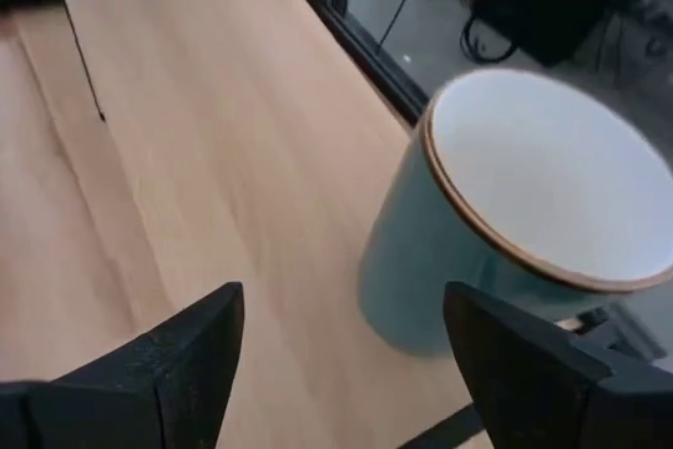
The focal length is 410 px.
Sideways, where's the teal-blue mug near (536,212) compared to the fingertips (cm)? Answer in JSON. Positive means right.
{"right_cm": 5.8}

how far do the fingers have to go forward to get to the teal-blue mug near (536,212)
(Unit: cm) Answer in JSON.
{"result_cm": 2.0}

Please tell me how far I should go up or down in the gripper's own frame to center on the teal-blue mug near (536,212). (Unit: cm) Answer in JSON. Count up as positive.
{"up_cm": 1.7}

